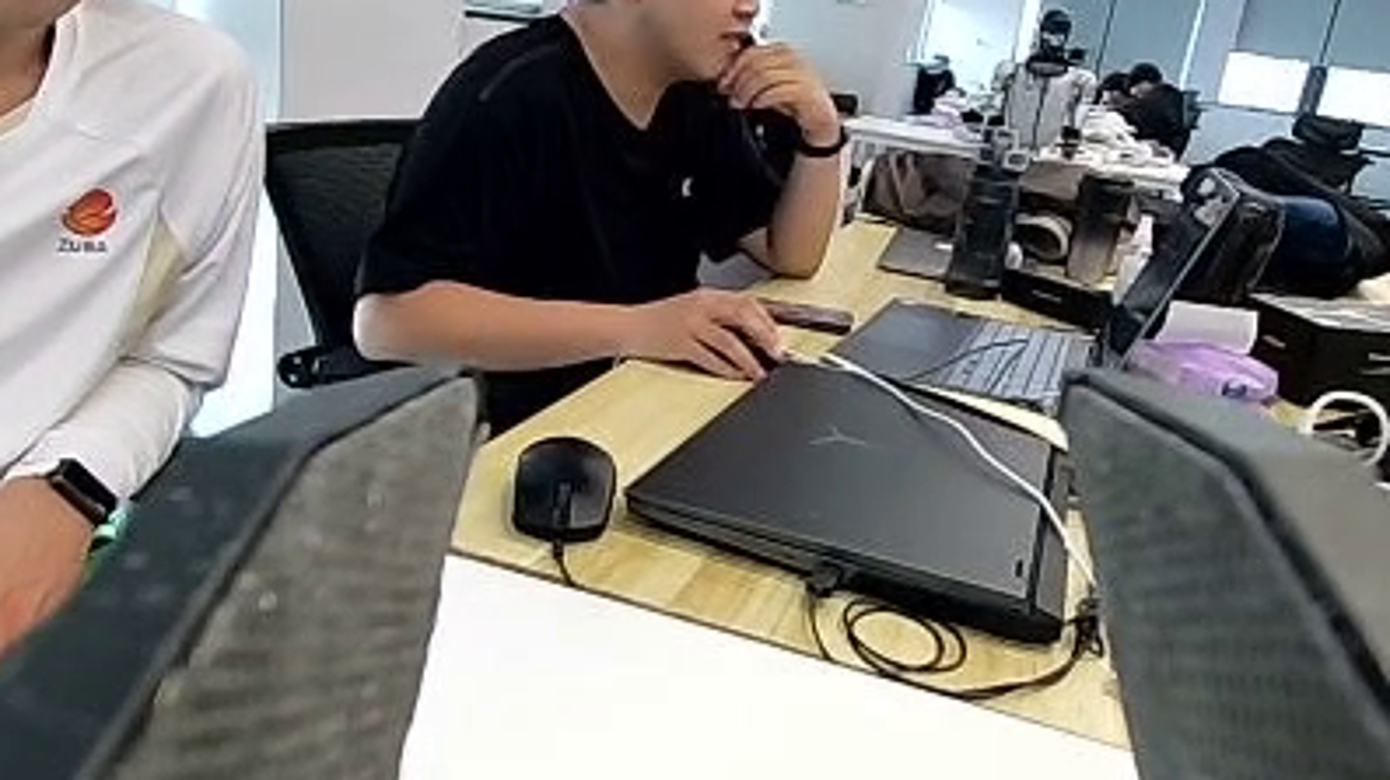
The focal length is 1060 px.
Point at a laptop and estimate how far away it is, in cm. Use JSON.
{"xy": [915, 550], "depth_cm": 64.7}
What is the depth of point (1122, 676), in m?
0.089
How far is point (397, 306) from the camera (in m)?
0.977
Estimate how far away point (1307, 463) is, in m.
0.070
